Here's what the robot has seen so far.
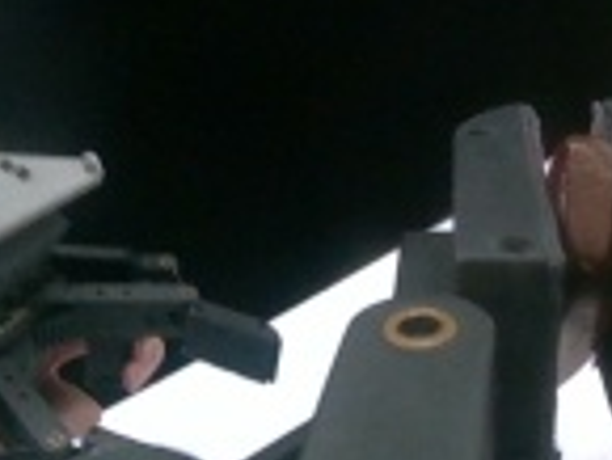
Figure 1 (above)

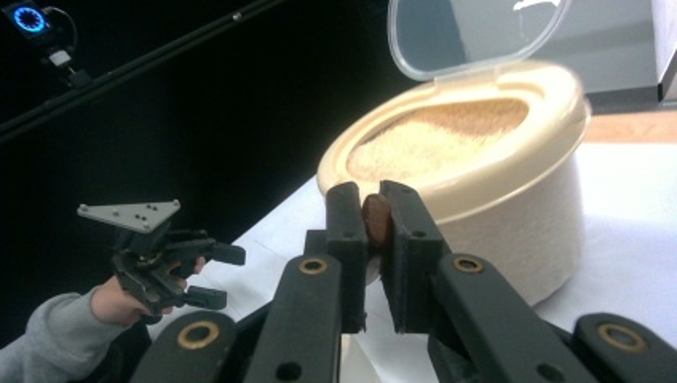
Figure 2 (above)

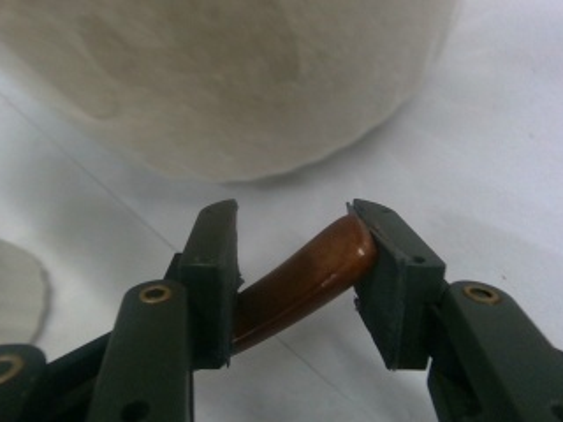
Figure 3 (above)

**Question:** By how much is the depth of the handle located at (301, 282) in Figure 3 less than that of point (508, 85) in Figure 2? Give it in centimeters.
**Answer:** 17.3 cm

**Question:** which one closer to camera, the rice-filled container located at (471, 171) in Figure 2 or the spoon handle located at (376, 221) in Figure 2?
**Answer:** the spoon handle

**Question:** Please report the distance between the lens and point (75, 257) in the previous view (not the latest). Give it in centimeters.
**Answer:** approx. 99.1 cm

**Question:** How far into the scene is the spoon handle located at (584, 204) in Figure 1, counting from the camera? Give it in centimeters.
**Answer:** approx. 9.2 cm

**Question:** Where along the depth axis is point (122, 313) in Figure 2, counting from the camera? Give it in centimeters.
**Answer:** approx. 39.3 cm

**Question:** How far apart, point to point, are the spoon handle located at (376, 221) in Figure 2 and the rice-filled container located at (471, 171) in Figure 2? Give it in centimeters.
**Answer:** approx. 11.5 cm

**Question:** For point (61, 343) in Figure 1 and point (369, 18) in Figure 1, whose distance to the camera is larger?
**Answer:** point (369, 18) in Figure 1

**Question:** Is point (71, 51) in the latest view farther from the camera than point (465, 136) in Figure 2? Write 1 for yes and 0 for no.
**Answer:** 0

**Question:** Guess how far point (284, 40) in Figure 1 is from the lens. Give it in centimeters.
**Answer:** approx. 127.7 cm

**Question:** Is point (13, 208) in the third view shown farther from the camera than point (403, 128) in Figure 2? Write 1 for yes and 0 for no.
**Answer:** 0

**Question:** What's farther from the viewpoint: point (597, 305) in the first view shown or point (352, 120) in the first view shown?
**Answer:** point (352, 120) in the first view shown

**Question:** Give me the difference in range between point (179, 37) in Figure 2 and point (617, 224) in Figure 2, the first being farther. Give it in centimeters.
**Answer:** approx. 79.4 cm

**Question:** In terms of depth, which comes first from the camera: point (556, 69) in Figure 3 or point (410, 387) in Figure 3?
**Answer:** point (410, 387) in Figure 3

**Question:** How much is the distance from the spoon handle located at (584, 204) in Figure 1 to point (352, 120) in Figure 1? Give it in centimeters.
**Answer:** approx. 126.5 cm

